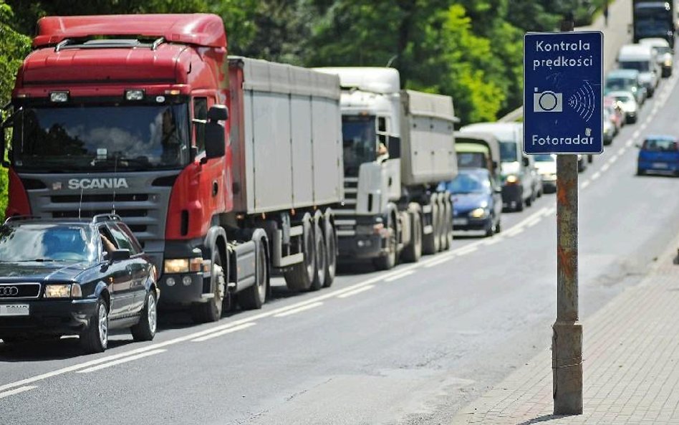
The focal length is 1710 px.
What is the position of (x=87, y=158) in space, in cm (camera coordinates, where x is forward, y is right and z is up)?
(2112, -312, 67)

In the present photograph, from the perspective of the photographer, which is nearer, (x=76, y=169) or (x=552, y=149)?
(x=552, y=149)

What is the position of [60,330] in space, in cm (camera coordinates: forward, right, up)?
(1727, -282, -120)

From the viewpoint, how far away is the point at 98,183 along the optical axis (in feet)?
69.5

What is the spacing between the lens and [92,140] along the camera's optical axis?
21.1 metres

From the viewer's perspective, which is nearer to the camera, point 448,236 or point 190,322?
point 190,322

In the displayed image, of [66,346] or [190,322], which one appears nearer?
[66,346]

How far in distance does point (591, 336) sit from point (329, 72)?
13.3 metres

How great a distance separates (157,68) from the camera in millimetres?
21266

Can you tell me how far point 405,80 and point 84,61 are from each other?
54561 mm

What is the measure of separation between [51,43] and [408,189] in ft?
49.8

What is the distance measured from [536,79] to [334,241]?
1769 cm

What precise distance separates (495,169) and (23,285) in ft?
101

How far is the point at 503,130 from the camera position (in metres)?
55.5

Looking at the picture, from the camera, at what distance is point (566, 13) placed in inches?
488

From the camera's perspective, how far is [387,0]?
77.2 metres

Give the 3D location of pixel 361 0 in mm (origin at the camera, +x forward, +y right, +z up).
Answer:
(79250, 1014, 9844)

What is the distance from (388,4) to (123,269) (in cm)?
5953

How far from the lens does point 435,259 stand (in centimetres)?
3641

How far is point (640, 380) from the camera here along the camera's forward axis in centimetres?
1447

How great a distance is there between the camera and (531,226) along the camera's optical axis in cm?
4669

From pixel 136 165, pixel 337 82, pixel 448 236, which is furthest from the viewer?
pixel 448 236

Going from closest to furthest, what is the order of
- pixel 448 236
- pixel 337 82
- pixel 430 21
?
pixel 337 82 → pixel 448 236 → pixel 430 21
